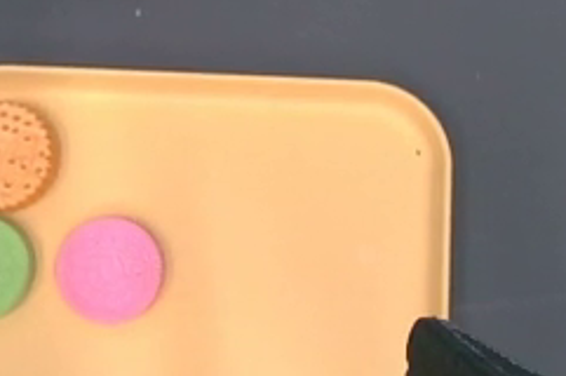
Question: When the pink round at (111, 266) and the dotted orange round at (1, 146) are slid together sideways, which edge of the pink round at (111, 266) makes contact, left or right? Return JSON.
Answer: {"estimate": "left"}

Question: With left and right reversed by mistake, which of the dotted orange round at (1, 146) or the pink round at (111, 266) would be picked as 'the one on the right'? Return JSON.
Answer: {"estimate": "the dotted orange round"}

